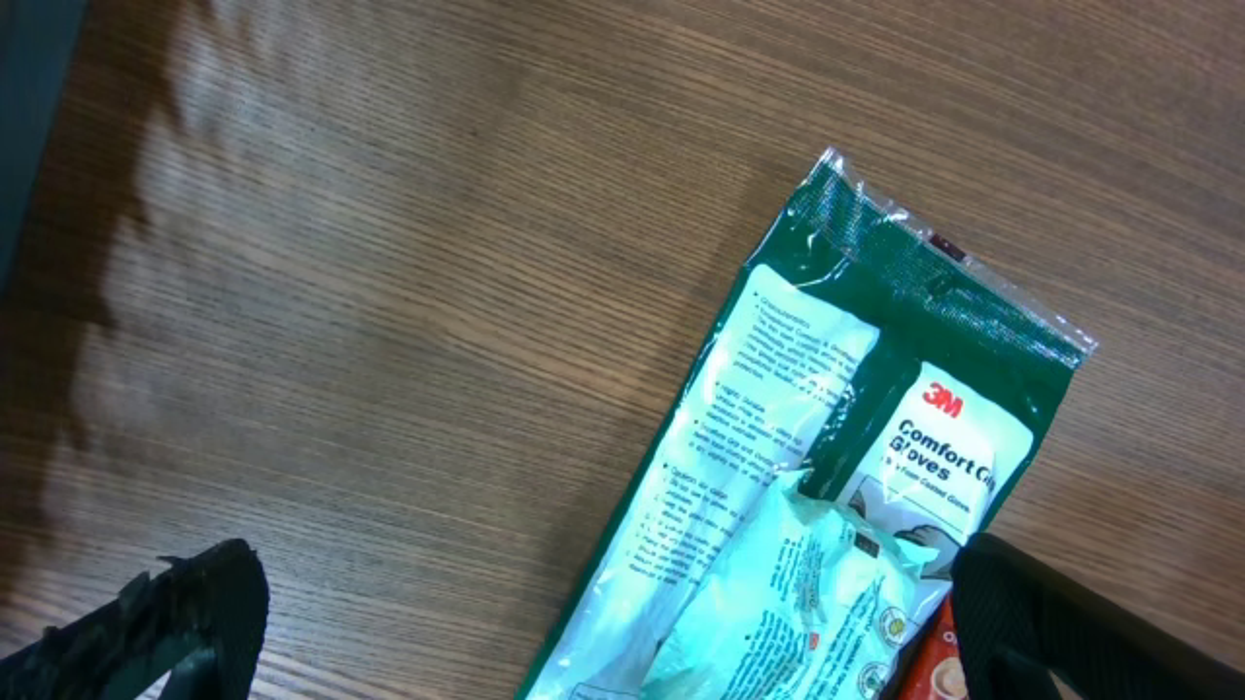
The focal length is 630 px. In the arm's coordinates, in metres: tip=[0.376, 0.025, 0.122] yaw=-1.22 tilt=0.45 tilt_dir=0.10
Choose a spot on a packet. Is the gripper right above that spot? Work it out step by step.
Packet: pixel (884, 368)
Where the gripper would land: (575, 435)
Gap right in the picture ≈ 0.111 m
Gap up in the picture ≈ 0.026 m
Picture right, in the arm's axes = (cos(yaw), sin(yaw)) = (cos(-1.22), sin(-1.22)) = (0.344, -0.939)
Picture up, in the arm's axes = (-sin(yaw), cos(yaw)) = (0.939, 0.344)
Move = gap right × picture right + gap up × picture up = 0.111 × (0.344, -0.939) + 0.026 × (0.939, 0.344) = (0.063, -0.095) m
New position = tip + move = (0.376, 0.025) + (0.063, -0.095) = (0.439, -0.070) m
Distance to move = √(0.063² + (-0.095)²) = 0.114 m
Lined up (within 0.02 m)? 0.114 ≥ 0.02, so no
